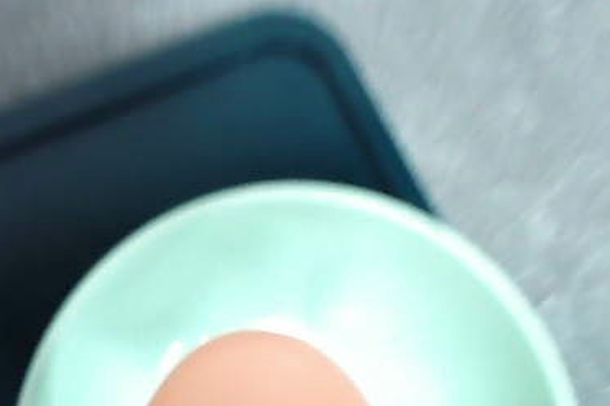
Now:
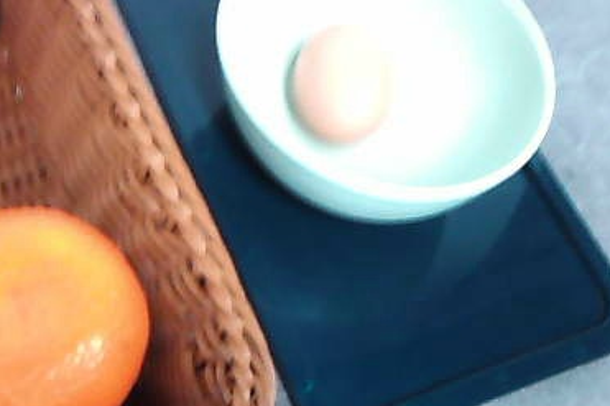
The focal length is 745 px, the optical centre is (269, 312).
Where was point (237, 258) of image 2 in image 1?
out of view
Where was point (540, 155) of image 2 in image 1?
out of view
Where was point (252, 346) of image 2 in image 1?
out of view
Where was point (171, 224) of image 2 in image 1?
out of view
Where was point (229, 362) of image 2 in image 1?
out of view
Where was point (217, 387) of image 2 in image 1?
out of view
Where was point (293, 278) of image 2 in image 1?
out of view
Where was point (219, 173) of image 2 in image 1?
out of view
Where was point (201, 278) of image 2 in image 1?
out of view
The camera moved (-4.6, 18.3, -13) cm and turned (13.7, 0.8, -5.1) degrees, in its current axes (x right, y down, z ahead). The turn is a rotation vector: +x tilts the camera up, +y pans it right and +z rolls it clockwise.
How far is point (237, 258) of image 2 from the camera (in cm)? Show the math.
Same point in image 1: out of view, so can't triangulate
Depth ≈ 31.1 cm
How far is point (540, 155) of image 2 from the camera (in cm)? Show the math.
Same point in image 1: out of view, so can't triangulate
Depth ≈ 36.8 cm
